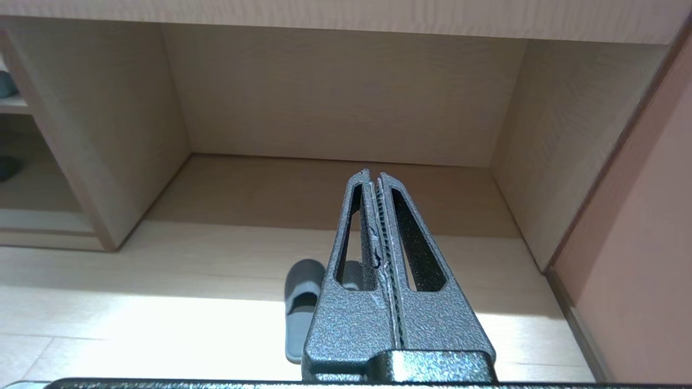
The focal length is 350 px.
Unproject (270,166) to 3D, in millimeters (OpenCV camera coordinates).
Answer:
(-294, -107, 1317)

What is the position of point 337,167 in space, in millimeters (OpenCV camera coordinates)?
(-41, -104, 1323)

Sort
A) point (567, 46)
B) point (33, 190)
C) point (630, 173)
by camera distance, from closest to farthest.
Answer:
point (630, 173)
point (567, 46)
point (33, 190)

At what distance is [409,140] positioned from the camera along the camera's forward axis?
1.299 meters

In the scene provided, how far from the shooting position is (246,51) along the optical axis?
3.744ft

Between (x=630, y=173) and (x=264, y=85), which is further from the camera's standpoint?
(x=264, y=85)

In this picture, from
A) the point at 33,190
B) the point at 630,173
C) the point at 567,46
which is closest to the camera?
the point at 630,173

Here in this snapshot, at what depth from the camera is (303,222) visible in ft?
3.576

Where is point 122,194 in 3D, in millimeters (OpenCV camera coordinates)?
(-634, -2, 970)

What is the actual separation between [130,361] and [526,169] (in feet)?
3.739

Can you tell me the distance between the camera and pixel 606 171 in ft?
2.429

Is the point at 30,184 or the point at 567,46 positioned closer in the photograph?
the point at 567,46

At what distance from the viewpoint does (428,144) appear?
4.276ft

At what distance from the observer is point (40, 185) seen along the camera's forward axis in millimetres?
1080

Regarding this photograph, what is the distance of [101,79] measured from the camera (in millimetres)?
866

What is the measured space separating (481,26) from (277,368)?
2.511 ft

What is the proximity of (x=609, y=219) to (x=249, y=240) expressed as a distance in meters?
0.898

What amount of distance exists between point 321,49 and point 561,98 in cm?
71.2

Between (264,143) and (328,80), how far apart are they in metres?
0.356

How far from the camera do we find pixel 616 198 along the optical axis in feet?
2.344

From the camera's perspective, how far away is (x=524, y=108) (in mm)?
1083

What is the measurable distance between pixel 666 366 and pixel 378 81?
997 mm
